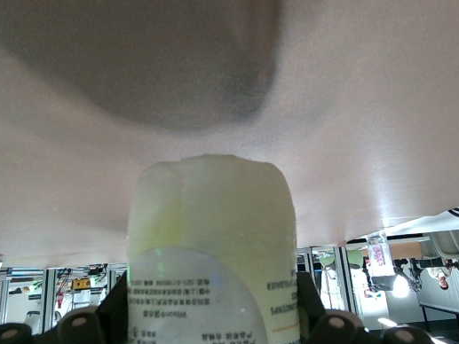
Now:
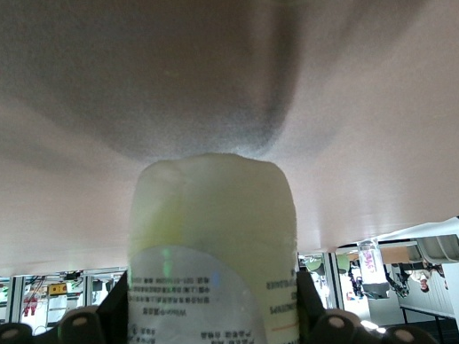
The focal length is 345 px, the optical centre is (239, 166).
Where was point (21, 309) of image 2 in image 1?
[54, 301]
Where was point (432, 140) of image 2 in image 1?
[378, 151]
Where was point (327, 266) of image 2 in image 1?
[337, 262]
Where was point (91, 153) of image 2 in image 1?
[140, 165]
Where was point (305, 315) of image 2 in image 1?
on the gripper
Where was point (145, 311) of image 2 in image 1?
moved
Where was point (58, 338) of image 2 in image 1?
on the gripper
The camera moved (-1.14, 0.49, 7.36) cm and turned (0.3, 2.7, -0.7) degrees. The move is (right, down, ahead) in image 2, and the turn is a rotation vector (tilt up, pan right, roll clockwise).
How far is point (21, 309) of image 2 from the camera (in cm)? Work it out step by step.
Match in image 1: (54, 301)
Lens distortion: small
Corrected for the turn = (54, 301) rotated by (-0.3, -2.7, 0.7) degrees = (30, 304)
Shift in x = 30 - 21 = 9 px, too small to triangulate
Depth: about 125.7 cm
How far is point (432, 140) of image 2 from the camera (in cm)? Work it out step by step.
Match in image 1: (378, 151)
Lens distortion: small
Corrected for the turn = (378, 151) rotated by (-0.3, -2.7, 0.7) degrees = (360, 155)
Shift in x = 360 - 432 = -72 px
Pixels from centre = 360 - 239 = 121 px
Depth = (focal length * move right - pixels from centre * move ahead) / shift = (345 * (-1.14) - 121 * 7.36) / (-72) = (-393.3 - 890.56) / (-72) = -1283.86 / (-72) = 17.8 cm
